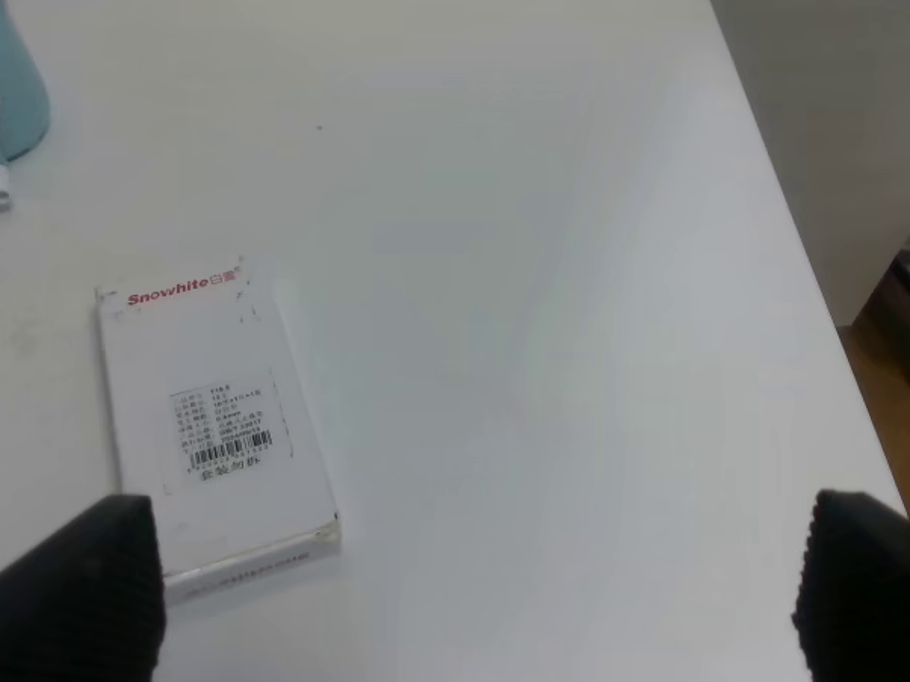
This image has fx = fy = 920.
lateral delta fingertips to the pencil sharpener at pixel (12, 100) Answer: left 221 mm
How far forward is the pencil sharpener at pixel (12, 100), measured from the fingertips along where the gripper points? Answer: 382 mm
